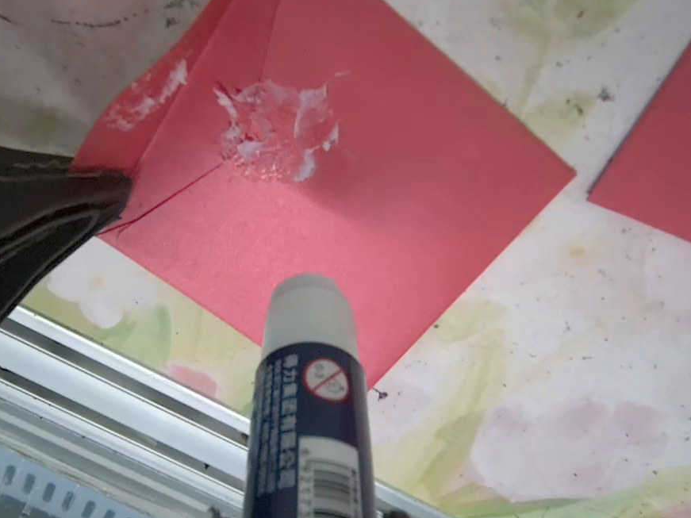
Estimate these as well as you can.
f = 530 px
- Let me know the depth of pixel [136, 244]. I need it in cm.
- About 18.9 centimetres.
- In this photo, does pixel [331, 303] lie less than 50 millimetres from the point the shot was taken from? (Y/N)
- N
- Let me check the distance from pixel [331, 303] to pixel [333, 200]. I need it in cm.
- Looks like 6.1 centimetres.
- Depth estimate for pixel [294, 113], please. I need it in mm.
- Around 162 millimetres.
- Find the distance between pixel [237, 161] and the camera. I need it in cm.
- I'd say 17.1 centimetres.
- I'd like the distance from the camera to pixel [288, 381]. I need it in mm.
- About 105 millimetres.
